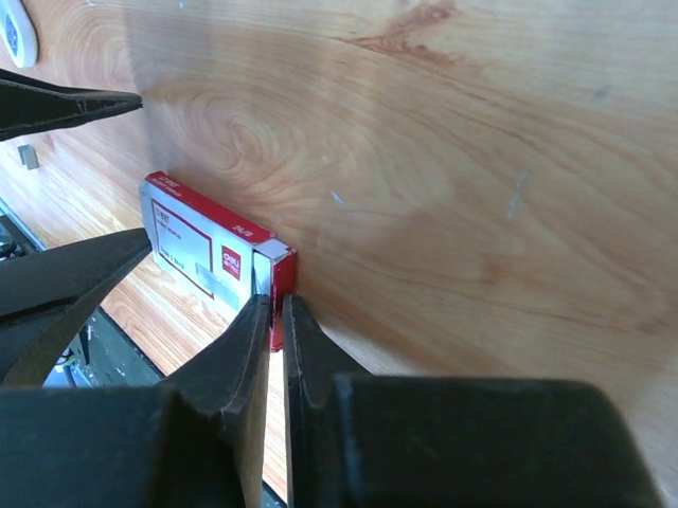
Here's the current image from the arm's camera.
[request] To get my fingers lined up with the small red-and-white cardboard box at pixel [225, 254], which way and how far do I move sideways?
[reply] Left 0.4 inches
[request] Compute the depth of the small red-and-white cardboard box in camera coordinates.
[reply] 6.1 inches
